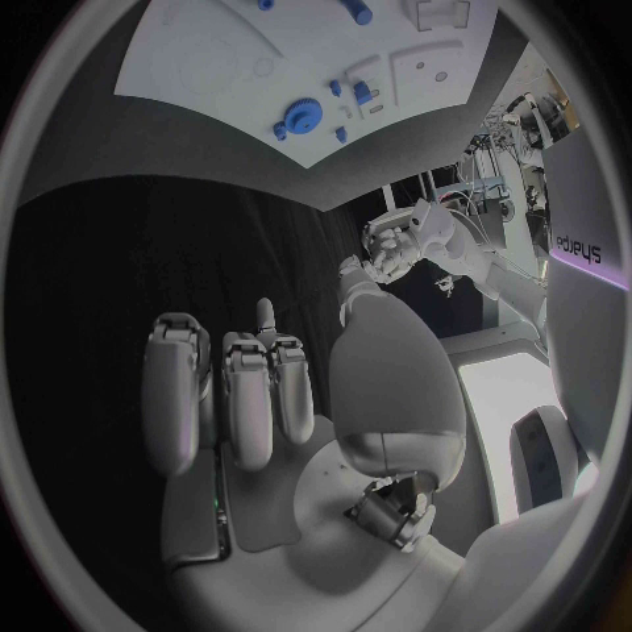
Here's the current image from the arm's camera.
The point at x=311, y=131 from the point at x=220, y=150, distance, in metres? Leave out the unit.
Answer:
0.160
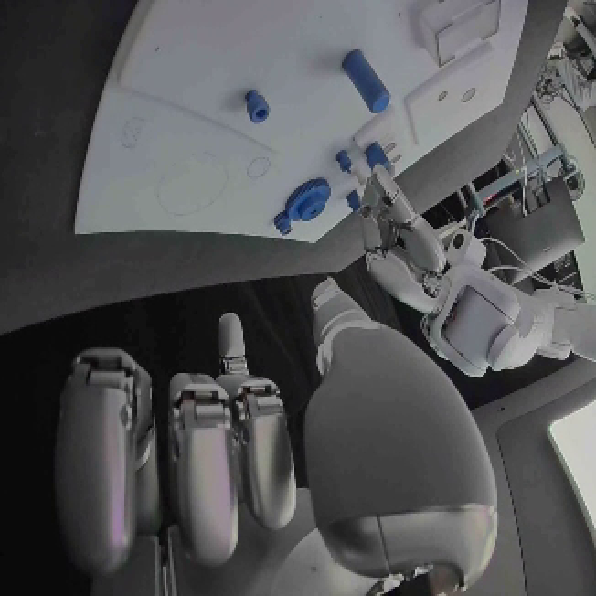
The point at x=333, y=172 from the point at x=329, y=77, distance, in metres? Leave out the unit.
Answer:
0.141
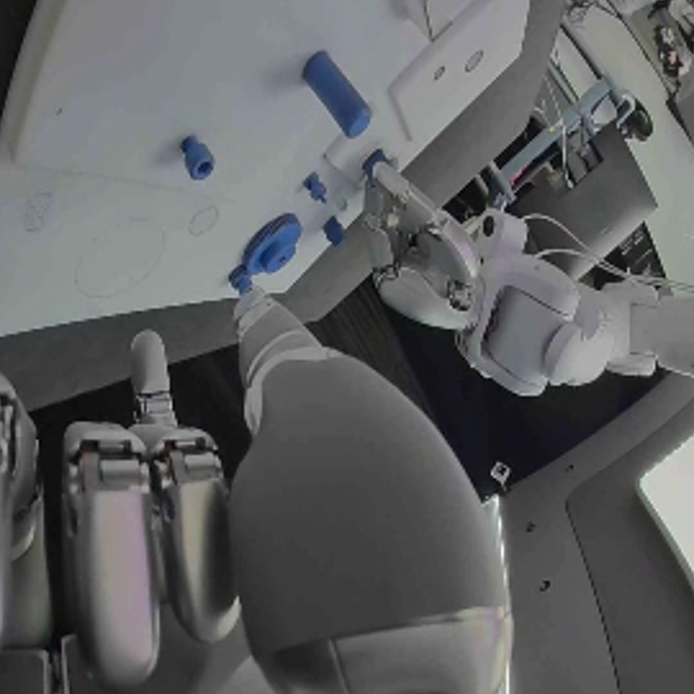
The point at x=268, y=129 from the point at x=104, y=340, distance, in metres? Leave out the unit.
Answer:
0.194
